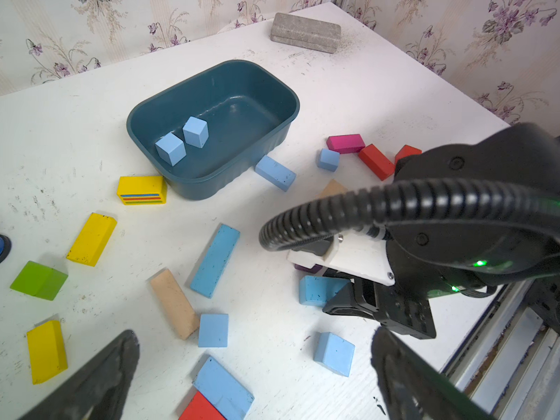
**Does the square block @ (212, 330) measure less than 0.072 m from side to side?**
Yes

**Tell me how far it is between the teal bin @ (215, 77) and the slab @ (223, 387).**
Roughly 0.415 m

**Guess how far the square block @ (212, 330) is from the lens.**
Roughly 0.248 m

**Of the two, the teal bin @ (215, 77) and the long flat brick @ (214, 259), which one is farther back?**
The teal bin

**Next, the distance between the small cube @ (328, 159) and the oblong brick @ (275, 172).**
Roughly 0.095 m

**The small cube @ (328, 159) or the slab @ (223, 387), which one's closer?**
The slab

